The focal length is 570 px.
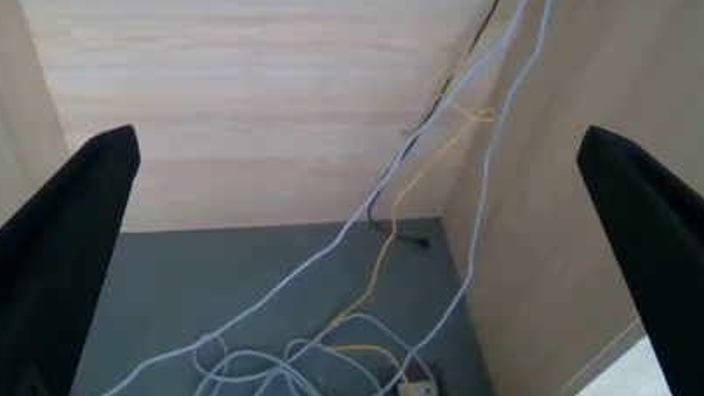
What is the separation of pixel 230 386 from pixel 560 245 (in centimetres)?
59.2

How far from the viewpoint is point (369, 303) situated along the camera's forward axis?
3.791 feet

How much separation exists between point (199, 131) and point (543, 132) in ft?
1.815

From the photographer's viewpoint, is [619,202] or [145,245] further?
[145,245]

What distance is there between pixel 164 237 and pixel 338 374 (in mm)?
430

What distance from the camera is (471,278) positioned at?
116.9 cm

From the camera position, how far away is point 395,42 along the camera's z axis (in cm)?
93.1

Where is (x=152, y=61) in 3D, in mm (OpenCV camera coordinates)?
(-303, -203, 878)

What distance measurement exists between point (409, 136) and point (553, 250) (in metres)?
0.329

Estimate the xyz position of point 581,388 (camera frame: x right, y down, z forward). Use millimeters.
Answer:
(320, 268, 872)

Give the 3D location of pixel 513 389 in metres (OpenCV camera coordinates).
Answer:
(0.272, 0.328, 1.048)

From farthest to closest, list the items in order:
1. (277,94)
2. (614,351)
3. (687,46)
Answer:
(277,94) → (614,351) → (687,46)

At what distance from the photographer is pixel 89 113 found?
0.930 meters

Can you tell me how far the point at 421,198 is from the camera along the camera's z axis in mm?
1245

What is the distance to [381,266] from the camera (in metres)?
1.203

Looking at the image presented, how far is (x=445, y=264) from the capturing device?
4.034 ft

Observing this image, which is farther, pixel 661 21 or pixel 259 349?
pixel 259 349

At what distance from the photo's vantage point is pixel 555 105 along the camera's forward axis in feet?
2.871

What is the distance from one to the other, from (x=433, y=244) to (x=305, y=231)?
26.8 centimetres

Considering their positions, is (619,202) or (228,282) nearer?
(619,202)

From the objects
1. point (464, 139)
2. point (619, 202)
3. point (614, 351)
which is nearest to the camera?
point (619, 202)

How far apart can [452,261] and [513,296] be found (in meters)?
0.226

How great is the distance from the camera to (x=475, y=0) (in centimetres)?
89.5
